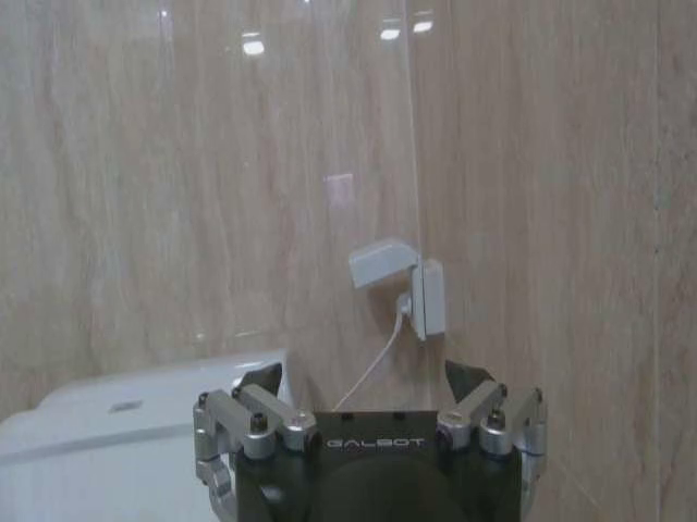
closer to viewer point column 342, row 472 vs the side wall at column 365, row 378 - Point column 342, row 472.
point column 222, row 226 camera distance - 27.7 inches.
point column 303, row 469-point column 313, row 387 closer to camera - Point column 303, row 469.
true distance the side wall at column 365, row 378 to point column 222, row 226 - 14.6 inches.
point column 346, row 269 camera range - 28.2 inches.
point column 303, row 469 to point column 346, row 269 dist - 23.7 inches.
